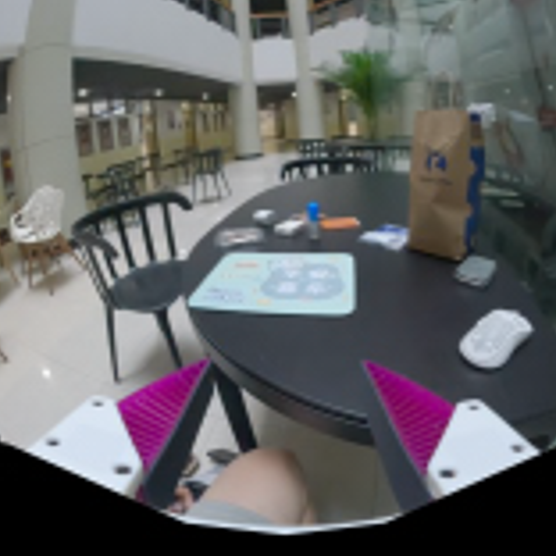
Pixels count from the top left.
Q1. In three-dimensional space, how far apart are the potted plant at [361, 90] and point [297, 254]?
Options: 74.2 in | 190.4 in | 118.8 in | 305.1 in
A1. 190.4 in

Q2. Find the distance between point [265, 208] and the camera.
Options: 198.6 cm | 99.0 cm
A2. 99.0 cm

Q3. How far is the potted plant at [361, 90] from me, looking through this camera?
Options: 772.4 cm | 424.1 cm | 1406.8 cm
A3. 424.1 cm

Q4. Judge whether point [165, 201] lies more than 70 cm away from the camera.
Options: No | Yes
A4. Yes

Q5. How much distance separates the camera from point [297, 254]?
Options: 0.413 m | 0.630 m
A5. 0.630 m

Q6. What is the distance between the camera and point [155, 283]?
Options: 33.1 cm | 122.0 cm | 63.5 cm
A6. 122.0 cm

